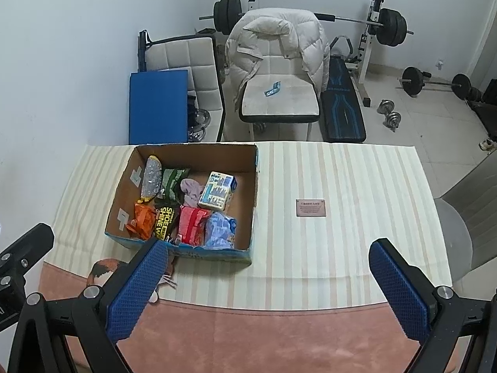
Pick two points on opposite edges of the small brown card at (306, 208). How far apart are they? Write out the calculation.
True size ≈ 7.4 cm
Edges: (296, 208), (325, 208)
Size in the image = 325 − 296 = 29 px
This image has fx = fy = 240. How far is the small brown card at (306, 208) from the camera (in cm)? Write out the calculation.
Depth = focal length × true size ÷ size in the image = 240 × 7.4 ÷ 29 = 61.2 cm
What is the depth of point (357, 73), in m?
2.031
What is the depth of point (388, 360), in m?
0.363
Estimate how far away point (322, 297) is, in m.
0.466
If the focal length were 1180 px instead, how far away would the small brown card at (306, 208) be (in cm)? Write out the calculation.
Depth = focal length × true size ÷ size in the image = 1180 × 7.4 ÷ 29 = 301.1 cm
